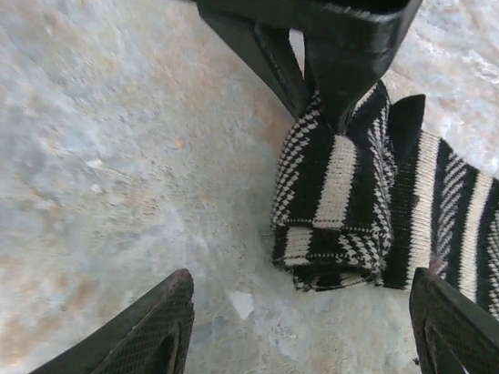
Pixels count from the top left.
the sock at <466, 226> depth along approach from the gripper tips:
8.7 cm
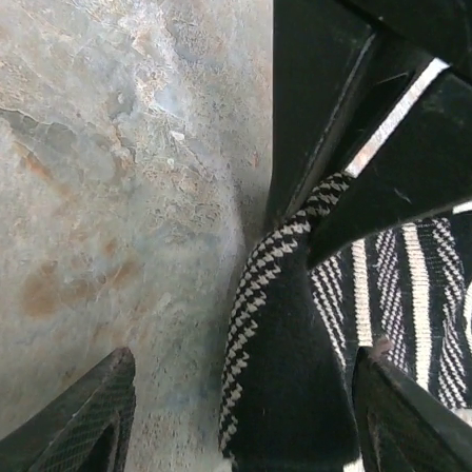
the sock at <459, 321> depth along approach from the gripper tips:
9.4 cm
